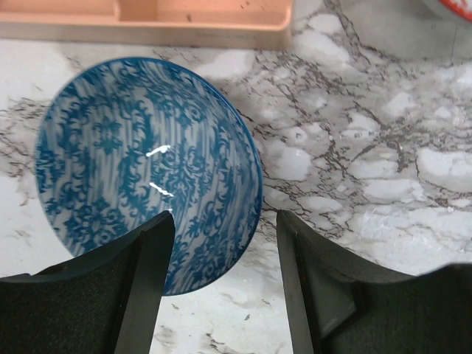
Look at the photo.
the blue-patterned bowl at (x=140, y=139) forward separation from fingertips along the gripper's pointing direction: 5 cm.
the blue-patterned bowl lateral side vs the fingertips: Left.
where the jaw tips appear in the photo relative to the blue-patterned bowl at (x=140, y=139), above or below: Below.
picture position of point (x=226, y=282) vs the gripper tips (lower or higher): Lower.
